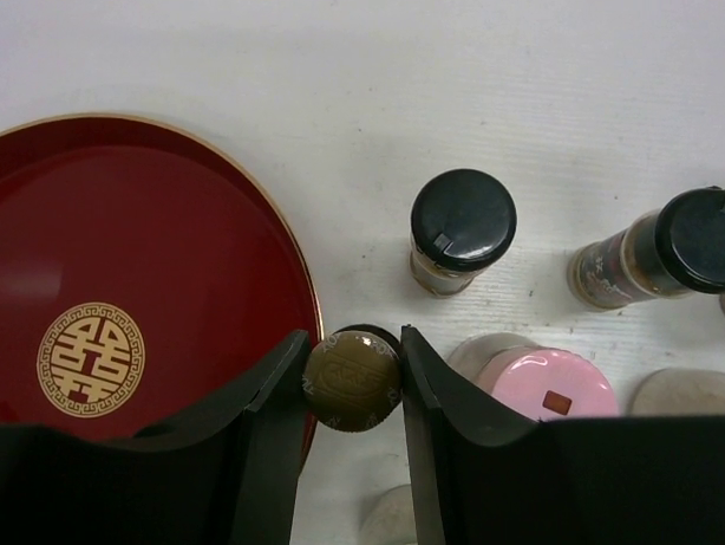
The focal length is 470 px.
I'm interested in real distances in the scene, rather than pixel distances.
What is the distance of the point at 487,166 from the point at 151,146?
216mm

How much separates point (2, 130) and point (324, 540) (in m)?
0.316

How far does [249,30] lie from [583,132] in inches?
9.14

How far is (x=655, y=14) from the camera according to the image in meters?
0.297

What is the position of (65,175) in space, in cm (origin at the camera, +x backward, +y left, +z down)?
(-31.0, 19.8, -6.4)

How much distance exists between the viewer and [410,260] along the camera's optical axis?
0.284 meters

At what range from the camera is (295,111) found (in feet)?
1.006

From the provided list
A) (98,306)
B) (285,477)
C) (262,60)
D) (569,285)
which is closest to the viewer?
(285,477)

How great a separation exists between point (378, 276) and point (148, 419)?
0.164 meters

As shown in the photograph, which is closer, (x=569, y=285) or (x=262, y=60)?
(x=569, y=285)

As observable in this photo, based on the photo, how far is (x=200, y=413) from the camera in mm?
83

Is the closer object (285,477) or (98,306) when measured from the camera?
(285,477)

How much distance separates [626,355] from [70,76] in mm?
407

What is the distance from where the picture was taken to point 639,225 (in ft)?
0.651

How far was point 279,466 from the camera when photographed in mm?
101

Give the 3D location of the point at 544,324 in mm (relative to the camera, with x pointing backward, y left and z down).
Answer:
(-272, -108, 31)

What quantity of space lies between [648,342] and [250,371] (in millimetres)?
250

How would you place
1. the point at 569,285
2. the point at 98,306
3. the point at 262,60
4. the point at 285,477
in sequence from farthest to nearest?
the point at 262,60
the point at 98,306
the point at 569,285
the point at 285,477

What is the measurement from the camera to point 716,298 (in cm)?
26.6

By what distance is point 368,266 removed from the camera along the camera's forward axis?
28.6 centimetres

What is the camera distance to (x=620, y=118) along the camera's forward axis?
28.8 centimetres

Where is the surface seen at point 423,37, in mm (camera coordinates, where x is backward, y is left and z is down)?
(-308, -40, -156)
